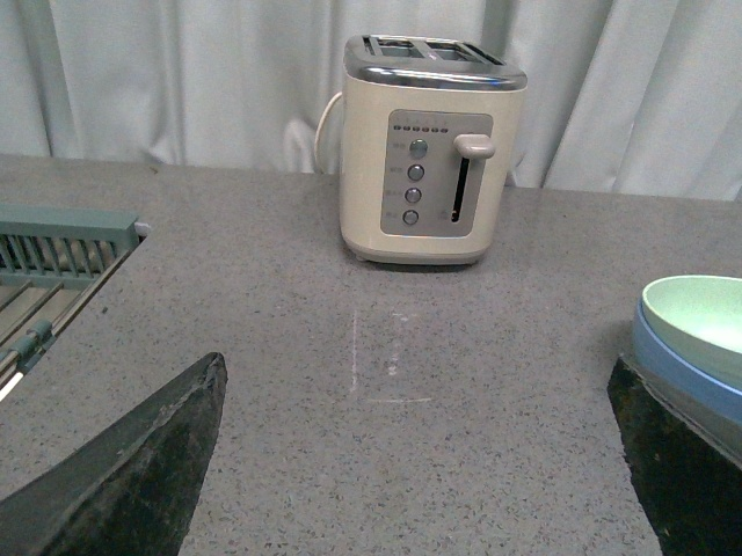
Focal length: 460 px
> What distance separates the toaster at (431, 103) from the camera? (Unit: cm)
~37.4 centimetres.
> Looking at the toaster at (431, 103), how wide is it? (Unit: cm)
~14.9 centimetres.
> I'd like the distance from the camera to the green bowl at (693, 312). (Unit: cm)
~37.7 centimetres.
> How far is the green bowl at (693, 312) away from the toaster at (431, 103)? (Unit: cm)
~27.5 centimetres.
